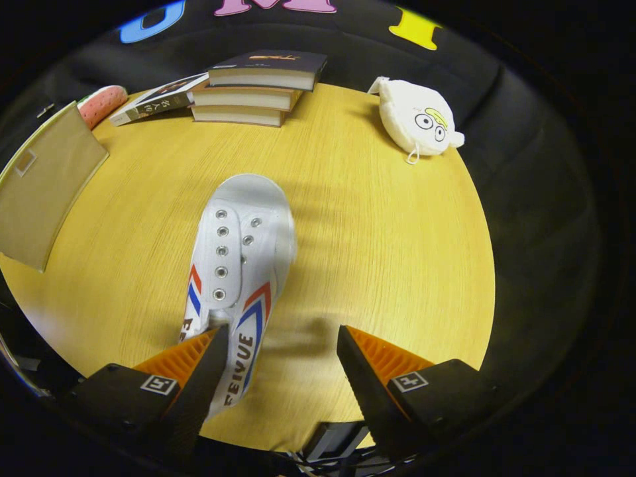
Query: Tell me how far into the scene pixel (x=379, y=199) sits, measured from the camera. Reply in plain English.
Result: I'd say 0.264 metres.
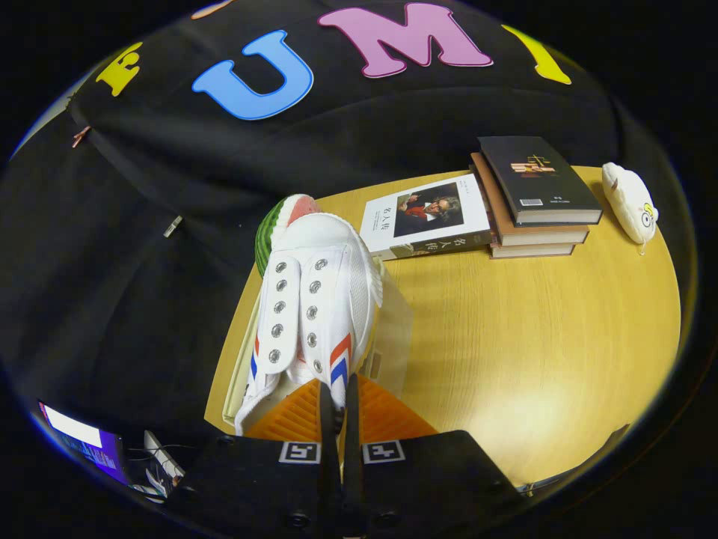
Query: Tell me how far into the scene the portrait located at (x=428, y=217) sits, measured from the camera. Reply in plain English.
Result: I'd say 0.453 metres.
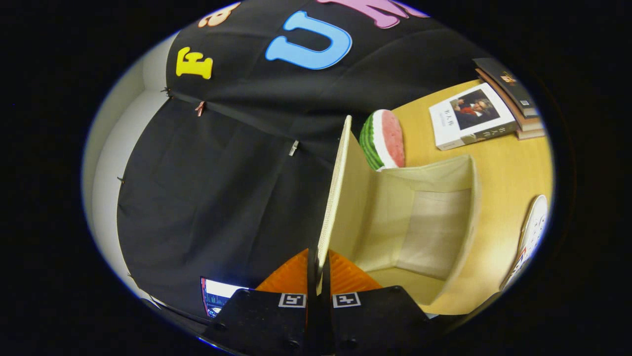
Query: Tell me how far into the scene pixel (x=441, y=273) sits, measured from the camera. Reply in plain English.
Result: I'd say 0.224 metres.
